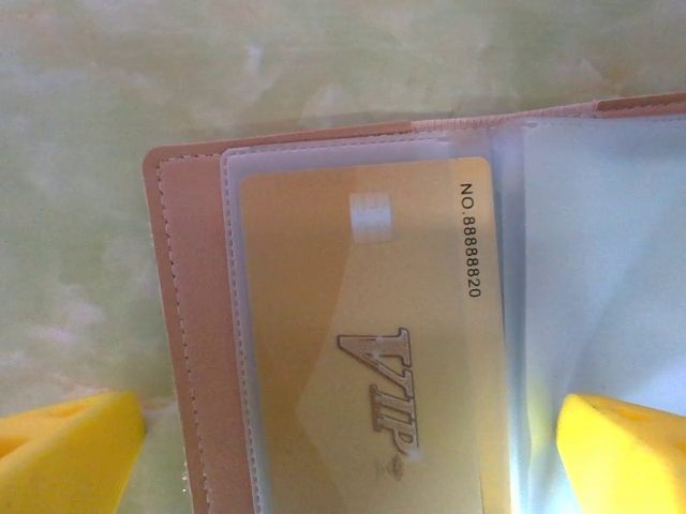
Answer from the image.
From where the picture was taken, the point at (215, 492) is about 9.3 cm away.
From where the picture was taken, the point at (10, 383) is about 9.5 cm away.
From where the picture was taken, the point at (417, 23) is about 10.1 cm away.
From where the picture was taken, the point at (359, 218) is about 9.0 cm away.
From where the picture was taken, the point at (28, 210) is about 9.5 cm away.
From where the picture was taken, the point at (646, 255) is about 9.6 cm away.
